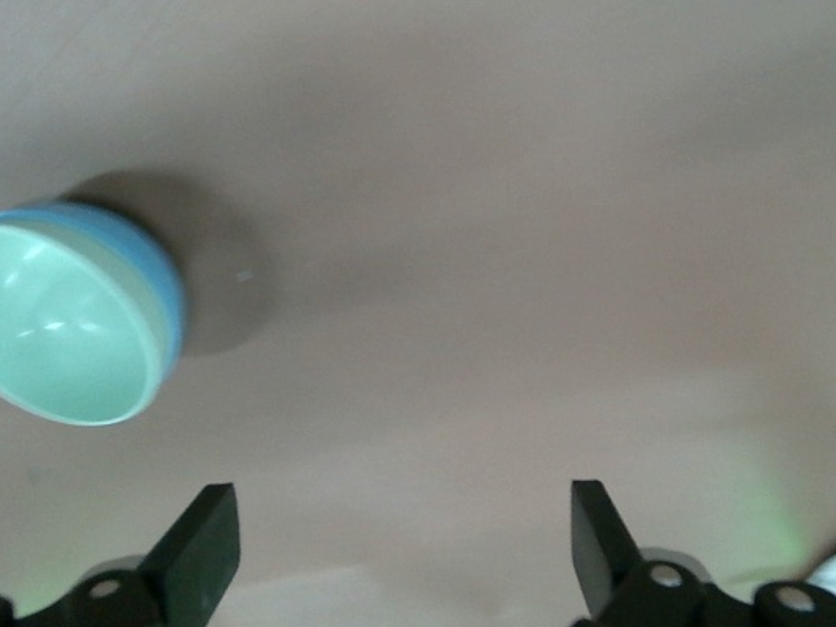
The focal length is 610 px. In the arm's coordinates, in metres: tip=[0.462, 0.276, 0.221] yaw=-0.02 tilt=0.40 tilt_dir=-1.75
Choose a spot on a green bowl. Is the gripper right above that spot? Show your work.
Green bowl: at (41, 319)
Where the gripper would land: (447, 188)
Gap right in the picture ≈ -0.256 m
Gap up in the picture ≈ -0.078 m
Picture right, in the arm's axes = (cos(yaw), sin(yaw)) = (cos(-0.02), sin(-0.02)) = (1.000, -0.020)
Picture up, in the arm's axes = (-sin(yaw), cos(yaw)) = (0.020, 1.000)
Move = gap right × picture right + gap up × picture up = -0.256 × (1.000, -0.020) + (-0.078) × (0.020, 1.000) = (-0.258, -0.073) m
Goal = tip + move = (0.462, 0.276) + (-0.258, -0.073) = (0.204, 0.203) m
Length of the move = √((-0.258)² + (-0.073)²) = 0.268 m
Lined up (within 0.02 m)? 0.268 ≥ 0.02, so no
